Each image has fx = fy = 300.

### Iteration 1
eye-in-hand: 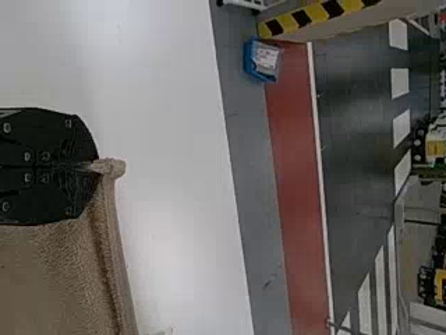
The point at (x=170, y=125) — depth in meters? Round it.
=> 0.4m
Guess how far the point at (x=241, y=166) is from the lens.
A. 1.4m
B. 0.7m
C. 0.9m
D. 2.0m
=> D

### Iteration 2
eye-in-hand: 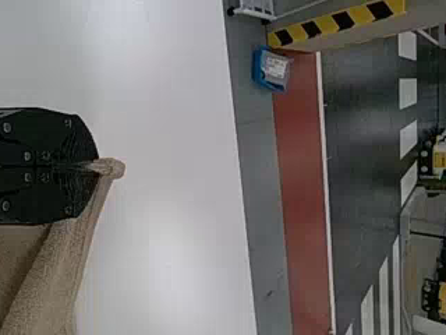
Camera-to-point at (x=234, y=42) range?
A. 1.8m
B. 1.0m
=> A
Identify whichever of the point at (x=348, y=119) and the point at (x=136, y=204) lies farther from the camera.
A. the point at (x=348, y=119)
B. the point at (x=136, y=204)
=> A
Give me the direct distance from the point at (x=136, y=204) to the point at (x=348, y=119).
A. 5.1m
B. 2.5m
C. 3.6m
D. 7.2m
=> C

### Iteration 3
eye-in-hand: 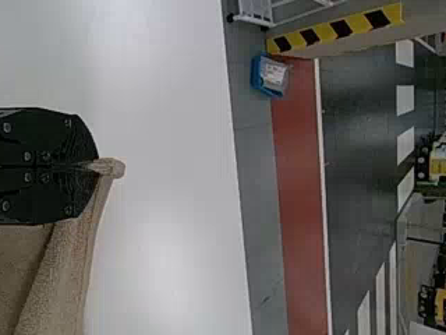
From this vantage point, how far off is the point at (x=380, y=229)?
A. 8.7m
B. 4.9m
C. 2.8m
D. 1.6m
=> B
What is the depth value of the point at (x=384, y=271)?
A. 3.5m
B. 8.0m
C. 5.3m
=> C
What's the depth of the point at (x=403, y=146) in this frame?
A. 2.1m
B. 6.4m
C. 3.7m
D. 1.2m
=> B
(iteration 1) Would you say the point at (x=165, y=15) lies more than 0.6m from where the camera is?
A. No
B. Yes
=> A
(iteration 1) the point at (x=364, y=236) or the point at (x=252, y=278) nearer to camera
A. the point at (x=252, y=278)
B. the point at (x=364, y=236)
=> A

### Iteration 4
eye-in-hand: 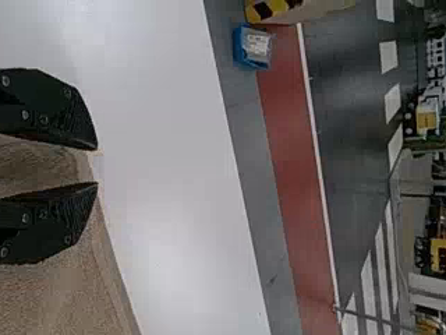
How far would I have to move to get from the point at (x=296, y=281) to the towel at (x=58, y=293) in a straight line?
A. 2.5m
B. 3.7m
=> A
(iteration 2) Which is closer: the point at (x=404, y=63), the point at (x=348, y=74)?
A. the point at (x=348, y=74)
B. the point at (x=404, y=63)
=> A
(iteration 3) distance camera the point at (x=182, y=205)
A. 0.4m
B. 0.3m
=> A
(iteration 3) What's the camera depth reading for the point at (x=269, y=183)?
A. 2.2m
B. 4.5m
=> A
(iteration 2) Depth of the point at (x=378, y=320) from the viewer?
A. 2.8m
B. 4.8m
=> B
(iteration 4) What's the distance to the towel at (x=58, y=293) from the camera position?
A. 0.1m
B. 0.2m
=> B
